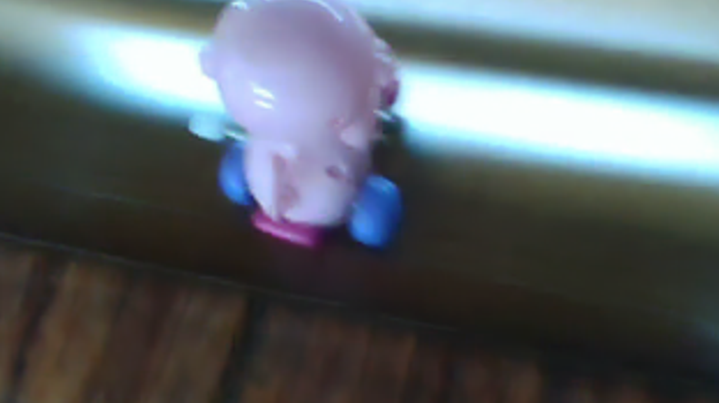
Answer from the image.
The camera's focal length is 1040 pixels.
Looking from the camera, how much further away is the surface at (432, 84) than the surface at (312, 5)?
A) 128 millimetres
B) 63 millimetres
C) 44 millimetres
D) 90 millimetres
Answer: D)
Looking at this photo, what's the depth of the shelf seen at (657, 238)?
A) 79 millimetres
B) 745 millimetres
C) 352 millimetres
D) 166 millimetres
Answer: C)
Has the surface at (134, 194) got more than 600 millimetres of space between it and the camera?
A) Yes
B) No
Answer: B)
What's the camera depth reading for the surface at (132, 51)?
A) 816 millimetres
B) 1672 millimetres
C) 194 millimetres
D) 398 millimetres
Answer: D)
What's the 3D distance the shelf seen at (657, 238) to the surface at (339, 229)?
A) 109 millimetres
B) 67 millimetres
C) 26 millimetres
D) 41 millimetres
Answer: A)
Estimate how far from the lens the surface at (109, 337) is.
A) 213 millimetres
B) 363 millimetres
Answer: B)
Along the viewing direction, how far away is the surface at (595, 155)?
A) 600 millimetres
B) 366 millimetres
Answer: B)
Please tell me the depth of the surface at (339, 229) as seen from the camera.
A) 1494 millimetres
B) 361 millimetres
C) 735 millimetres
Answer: B)
